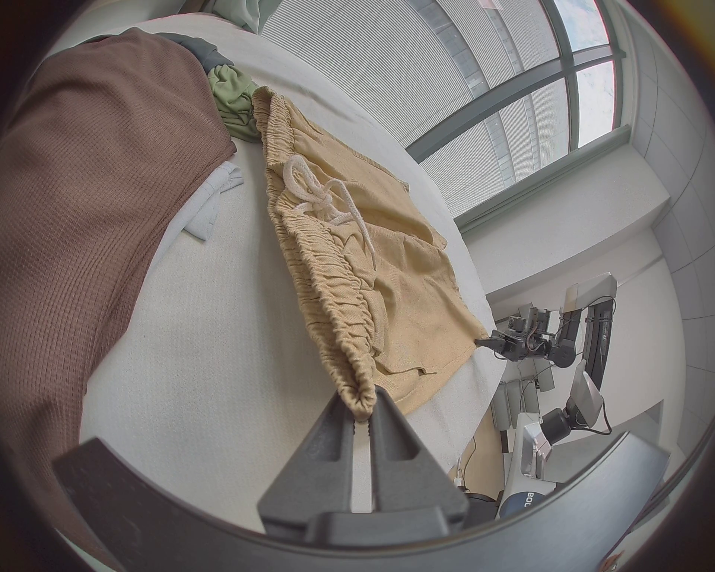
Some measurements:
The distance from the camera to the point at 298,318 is 15 centimetres.
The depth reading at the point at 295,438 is 10 centimetres.
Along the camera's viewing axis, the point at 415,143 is 121 centimetres out.
